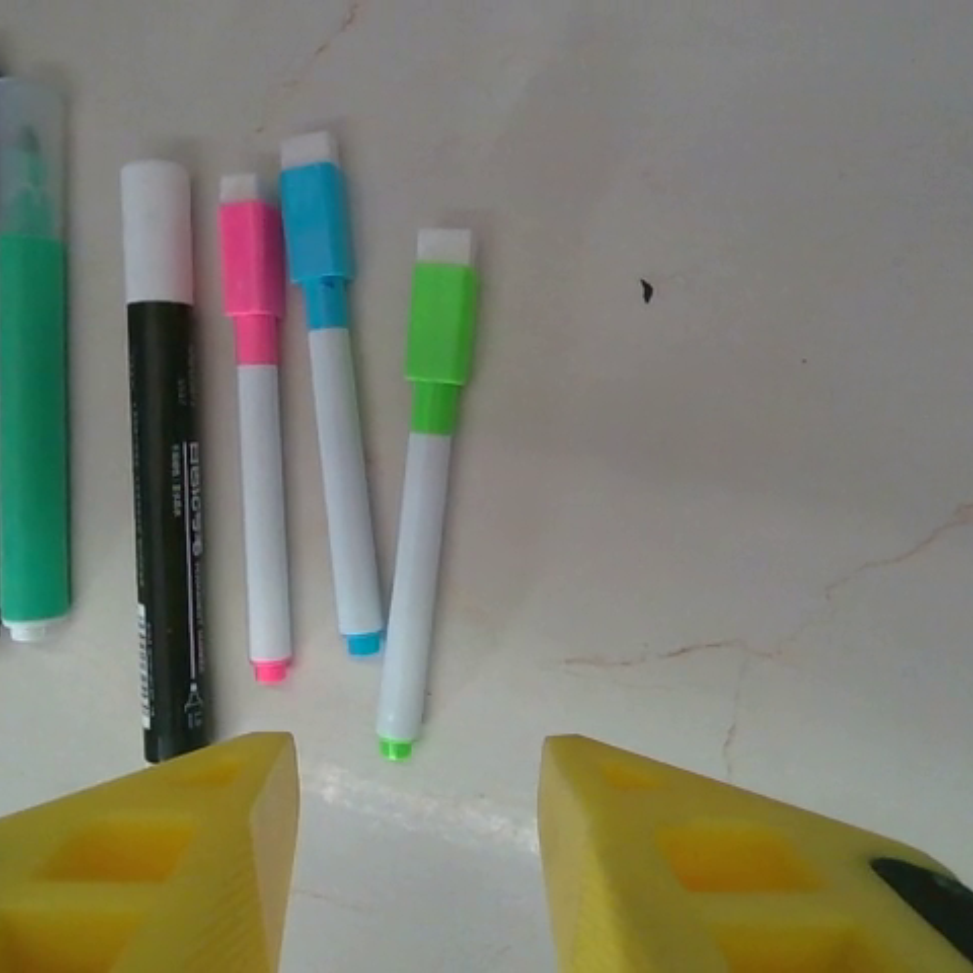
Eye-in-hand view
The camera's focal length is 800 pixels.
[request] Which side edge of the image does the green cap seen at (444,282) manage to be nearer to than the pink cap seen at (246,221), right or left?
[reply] right
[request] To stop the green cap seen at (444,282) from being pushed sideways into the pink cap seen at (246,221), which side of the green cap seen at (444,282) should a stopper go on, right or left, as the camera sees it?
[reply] left
